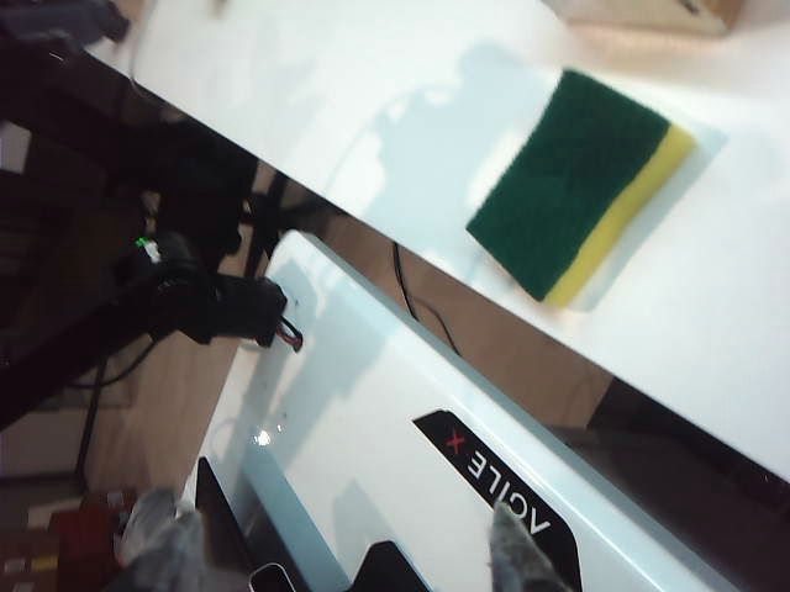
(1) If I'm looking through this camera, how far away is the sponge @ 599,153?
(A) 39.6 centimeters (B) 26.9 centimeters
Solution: (B) 26.9 centimeters
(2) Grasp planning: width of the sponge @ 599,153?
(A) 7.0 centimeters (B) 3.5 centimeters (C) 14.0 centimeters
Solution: (A) 7.0 centimeters
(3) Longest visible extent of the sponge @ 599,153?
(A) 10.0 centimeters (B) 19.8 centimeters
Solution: (A) 10.0 centimeters
